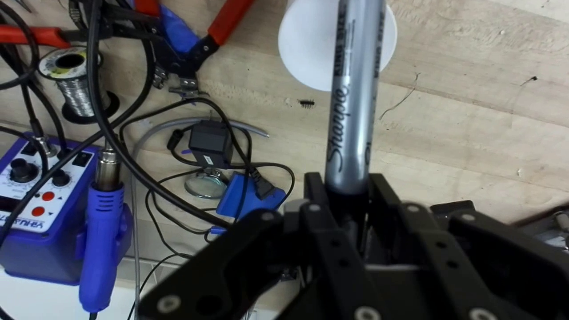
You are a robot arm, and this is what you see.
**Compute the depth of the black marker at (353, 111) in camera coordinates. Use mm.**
Approximately 143 millimetres

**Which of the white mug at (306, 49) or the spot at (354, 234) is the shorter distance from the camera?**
The spot at (354, 234)

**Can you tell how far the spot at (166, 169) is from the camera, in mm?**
Approximately 456 millimetres

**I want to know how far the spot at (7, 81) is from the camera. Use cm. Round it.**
Approximately 35 centimetres

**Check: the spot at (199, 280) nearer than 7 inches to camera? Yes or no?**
Yes

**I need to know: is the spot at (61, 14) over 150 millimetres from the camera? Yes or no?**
Yes

